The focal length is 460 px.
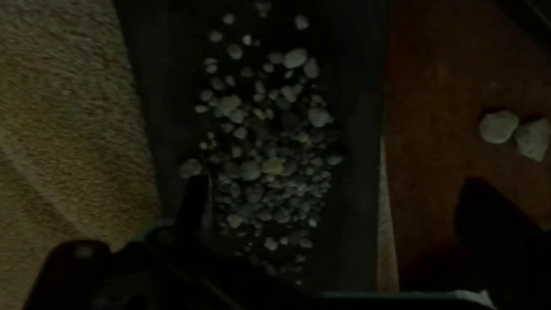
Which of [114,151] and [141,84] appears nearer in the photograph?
[141,84]

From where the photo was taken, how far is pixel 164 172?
0.21m

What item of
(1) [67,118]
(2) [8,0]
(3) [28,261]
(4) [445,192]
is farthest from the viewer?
(3) [28,261]

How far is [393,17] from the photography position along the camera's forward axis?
19.1 centimetres

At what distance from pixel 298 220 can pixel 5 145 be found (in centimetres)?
14.6

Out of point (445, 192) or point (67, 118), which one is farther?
point (445, 192)

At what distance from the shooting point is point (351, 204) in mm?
212

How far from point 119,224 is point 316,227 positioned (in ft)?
0.33

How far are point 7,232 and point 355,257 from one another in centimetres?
18.6

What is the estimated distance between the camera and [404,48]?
0.20 metres

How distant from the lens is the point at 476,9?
188 millimetres

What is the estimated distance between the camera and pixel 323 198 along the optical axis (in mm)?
212

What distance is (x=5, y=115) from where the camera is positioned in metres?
0.21

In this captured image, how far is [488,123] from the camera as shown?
21.0 cm

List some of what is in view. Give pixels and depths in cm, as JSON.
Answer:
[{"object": "dark tray", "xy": [357, 72], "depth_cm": 18.2}, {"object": "brown counter", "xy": [429, 166], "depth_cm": 22.3}]

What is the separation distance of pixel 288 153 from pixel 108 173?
0.296 ft

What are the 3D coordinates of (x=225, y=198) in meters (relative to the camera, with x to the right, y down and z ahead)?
(-0.024, 0.020, 0.213)

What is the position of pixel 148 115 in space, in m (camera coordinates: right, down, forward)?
(-0.056, -0.017, 0.197)
